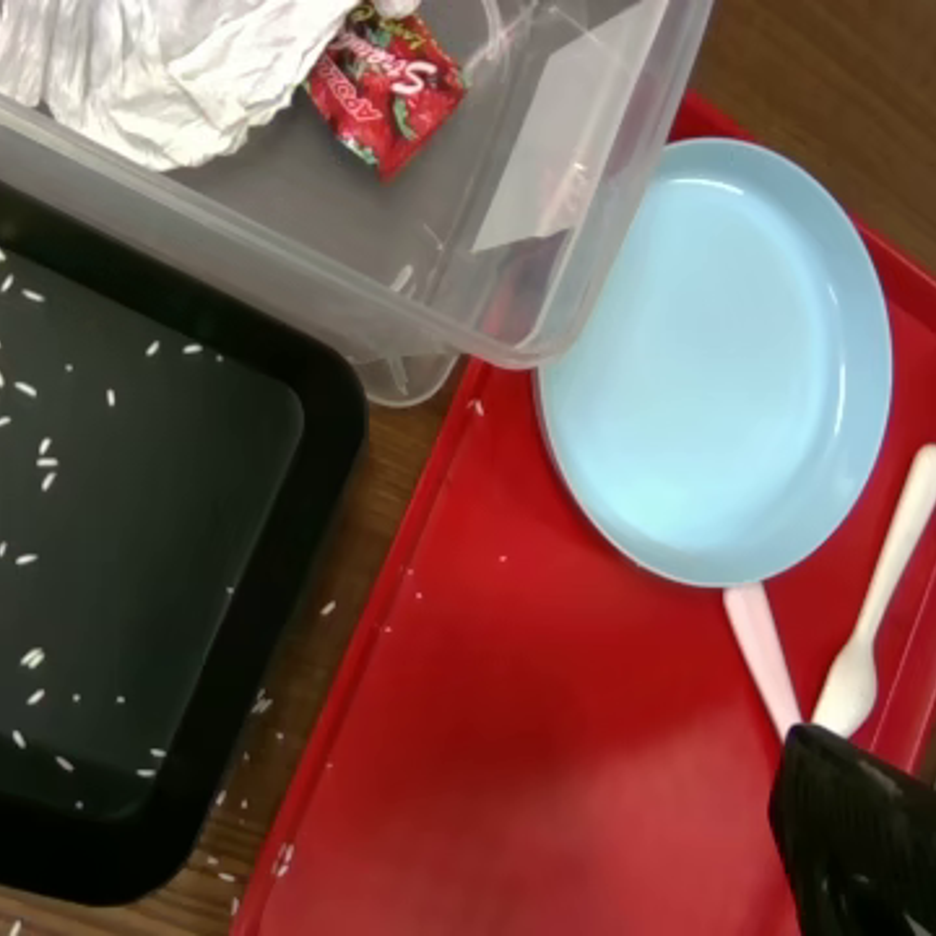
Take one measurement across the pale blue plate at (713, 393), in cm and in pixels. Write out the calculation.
True size: about 18.2 cm
Edges: (630, 555), (831, 200)
Size in the image = sqrt((831 - 630)^2 + (555 - 200)^2) = 408 px
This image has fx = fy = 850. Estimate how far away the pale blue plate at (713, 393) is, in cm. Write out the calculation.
Depth = focal length * true size / size in the image = 850 * 18.2 / 408 = 37.9 cm
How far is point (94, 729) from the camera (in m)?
0.29
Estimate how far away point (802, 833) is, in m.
0.09
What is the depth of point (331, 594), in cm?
31.6
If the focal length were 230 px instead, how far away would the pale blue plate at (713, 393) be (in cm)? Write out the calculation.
Depth = focal length * true size / size in the image = 230 * 18.2 / 408 = 10.3 cm
